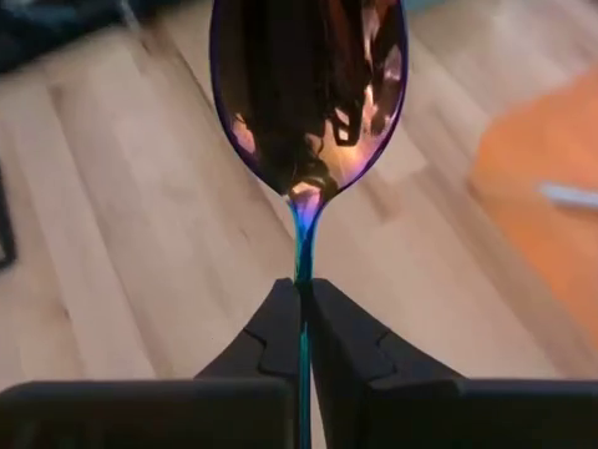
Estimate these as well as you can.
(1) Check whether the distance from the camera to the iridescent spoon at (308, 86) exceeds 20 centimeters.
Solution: no
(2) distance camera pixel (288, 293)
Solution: 9.5 centimeters
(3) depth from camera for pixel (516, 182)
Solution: 34.1 centimeters
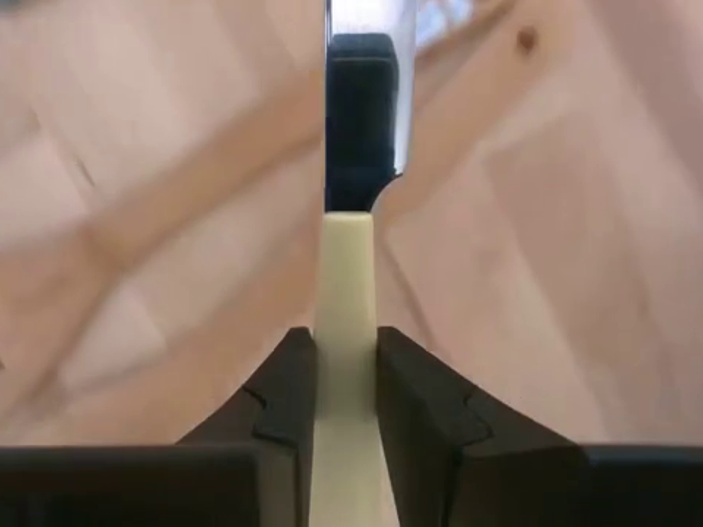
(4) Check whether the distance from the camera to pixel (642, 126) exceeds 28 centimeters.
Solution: no
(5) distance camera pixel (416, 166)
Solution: 18.3 centimeters
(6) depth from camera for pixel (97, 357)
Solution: 17.0 centimeters
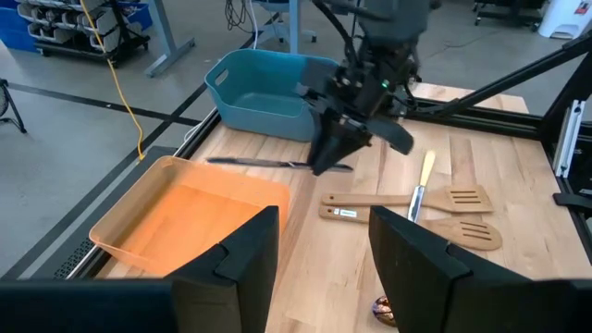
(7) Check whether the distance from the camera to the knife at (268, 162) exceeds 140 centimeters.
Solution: no
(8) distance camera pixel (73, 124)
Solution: 211.6 centimeters
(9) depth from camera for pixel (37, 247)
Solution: 143.6 centimeters
